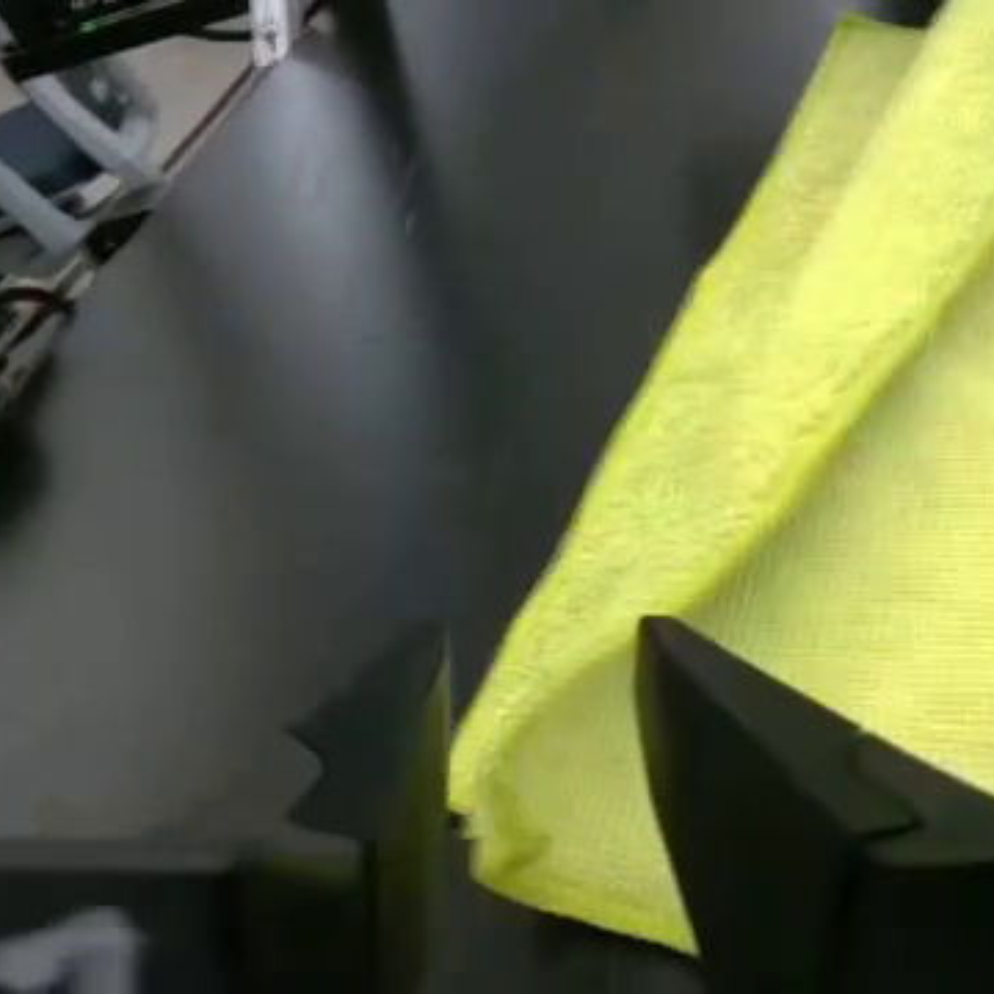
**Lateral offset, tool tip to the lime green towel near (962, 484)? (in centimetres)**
Right 8.9 centimetres

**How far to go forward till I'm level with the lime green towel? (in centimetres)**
Approximately 7.0 centimetres

